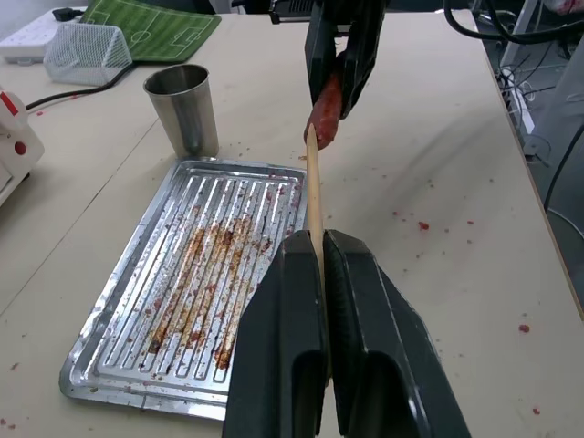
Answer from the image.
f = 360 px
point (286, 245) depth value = 3 in
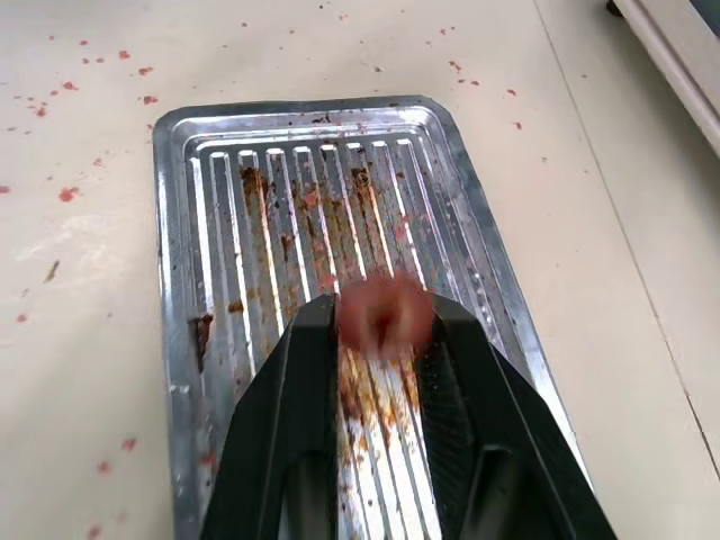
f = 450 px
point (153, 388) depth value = 6 in
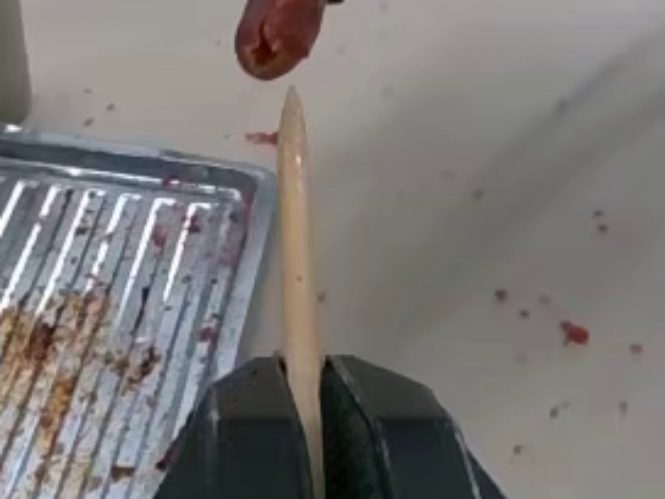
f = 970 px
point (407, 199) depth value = 13 in
